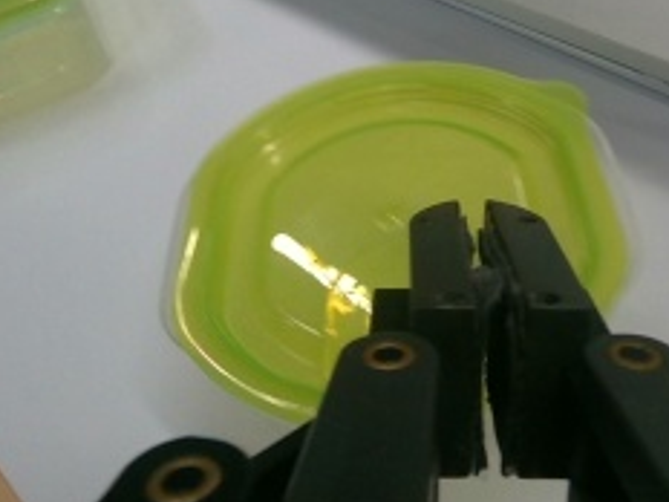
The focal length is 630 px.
[INFO] nearest pick (the point at (333, 240), the point at (82, 177)): The point at (333, 240)
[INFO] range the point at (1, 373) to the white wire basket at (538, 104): Not visible
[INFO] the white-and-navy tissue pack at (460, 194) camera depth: Not visible
[INFO] the round lid at (387, 206) depth from viewpoint: 7 inches
[INFO] camera depth of the point at (333, 203): 7 inches
